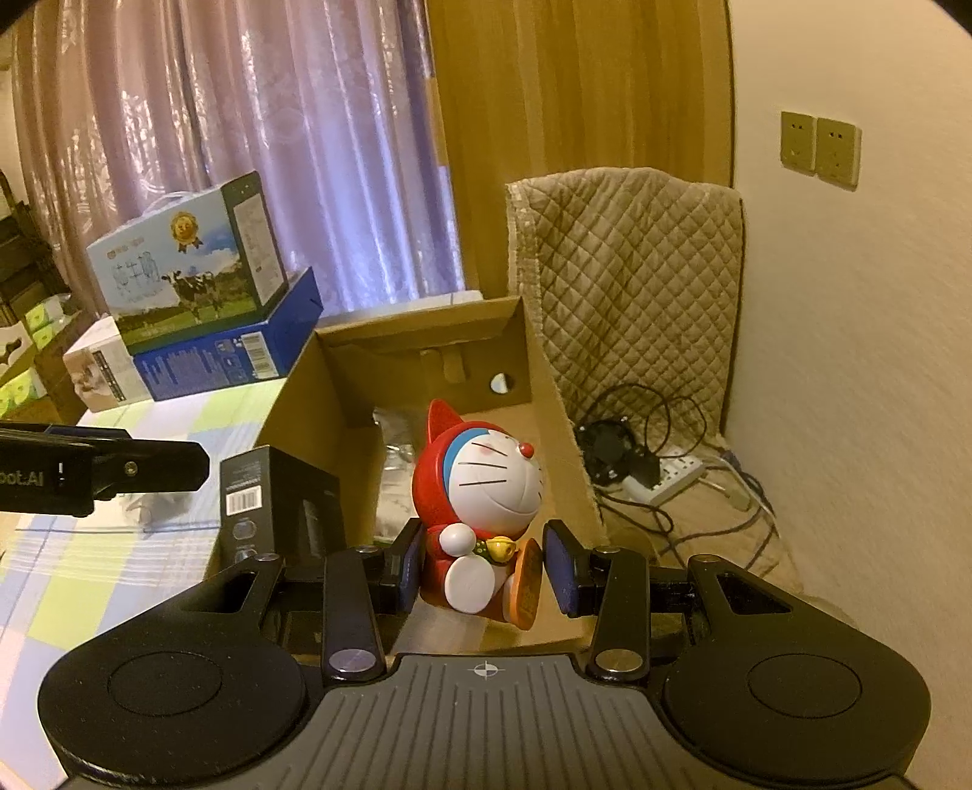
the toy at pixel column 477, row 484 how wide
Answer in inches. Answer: Roughly 1.4 in.
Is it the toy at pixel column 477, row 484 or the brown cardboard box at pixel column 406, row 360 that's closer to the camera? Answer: The toy.
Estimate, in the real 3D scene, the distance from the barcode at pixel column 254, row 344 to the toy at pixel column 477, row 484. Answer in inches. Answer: Roughly 22.5 in.
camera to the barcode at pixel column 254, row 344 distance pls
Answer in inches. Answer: Roughly 22.9 in.
